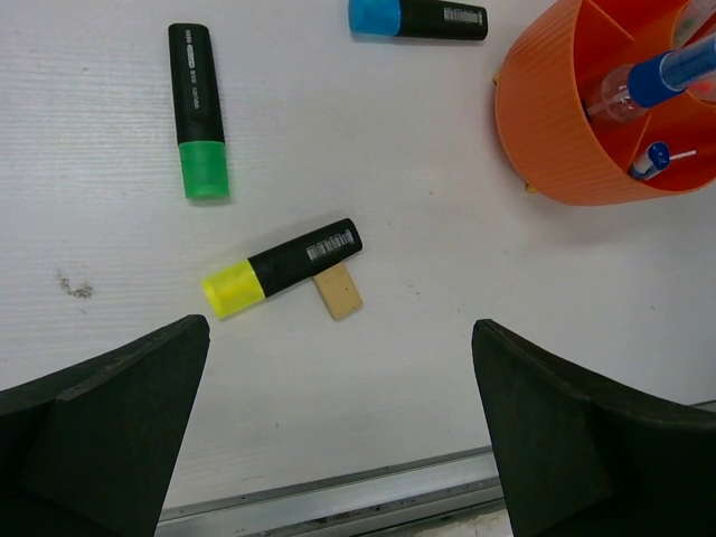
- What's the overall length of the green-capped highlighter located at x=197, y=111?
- Approximately 10.5 centimetres.
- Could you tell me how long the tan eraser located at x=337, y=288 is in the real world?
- It's about 3.2 centimetres long.
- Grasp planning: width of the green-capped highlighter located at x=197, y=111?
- Just about 2.6 centimetres.
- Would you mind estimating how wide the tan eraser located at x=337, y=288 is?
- It measures about 2.2 centimetres.
